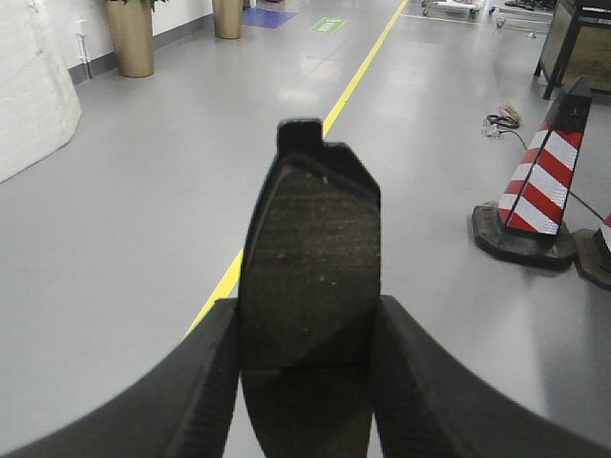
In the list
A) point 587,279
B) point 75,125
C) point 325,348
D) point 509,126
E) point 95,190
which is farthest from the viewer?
point 509,126

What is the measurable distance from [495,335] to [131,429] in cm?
159.5

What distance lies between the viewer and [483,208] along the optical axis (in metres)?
2.02

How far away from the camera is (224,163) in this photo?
2.33 metres

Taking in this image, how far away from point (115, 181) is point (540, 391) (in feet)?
6.00

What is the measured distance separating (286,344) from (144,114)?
2913 millimetres

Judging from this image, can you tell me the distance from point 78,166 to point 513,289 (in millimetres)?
1948

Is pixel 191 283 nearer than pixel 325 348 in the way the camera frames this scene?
No

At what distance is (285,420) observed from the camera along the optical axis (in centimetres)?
13.2

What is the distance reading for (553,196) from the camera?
1.75 m

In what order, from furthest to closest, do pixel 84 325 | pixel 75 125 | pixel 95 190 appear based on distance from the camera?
pixel 75 125
pixel 95 190
pixel 84 325

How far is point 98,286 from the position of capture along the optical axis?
155.7 cm

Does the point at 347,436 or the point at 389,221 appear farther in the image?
the point at 389,221

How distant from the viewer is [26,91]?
2.11 metres

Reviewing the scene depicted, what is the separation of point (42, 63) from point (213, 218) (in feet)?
3.68

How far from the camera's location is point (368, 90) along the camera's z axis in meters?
3.38

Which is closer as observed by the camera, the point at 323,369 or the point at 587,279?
the point at 323,369

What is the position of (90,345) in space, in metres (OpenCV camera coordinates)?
(-0.613, 0.375, 1.355)

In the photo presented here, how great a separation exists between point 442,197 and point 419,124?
0.86 meters

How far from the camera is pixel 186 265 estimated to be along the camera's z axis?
5.466 feet

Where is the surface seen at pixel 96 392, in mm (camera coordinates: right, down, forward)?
(-540, 462, 1231)

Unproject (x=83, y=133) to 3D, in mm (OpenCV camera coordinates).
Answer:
(-1188, -440, 2542)

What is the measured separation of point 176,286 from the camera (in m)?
1.58
